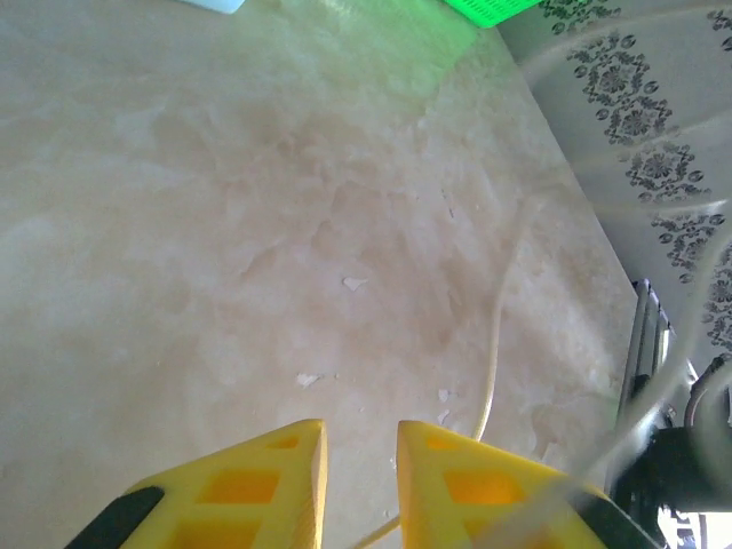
<question>Quick one: depth of the spot at (x=105, y=308)?</question>
<answer>0.127 m</answer>
<question>Depth of the spot at (x=440, y=360) from the viewer?</question>
<answer>0.227 m</answer>
<question>The spot at (x=681, y=491) or the spot at (x=461, y=295): which one is farther away from the camera?</question>
<answer>the spot at (x=681, y=491)</answer>
<question>Of the spot at (x=71, y=79) and the spot at (x=658, y=486), which lies nearer to the camera?</question>
<answer>the spot at (x=71, y=79)</answer>
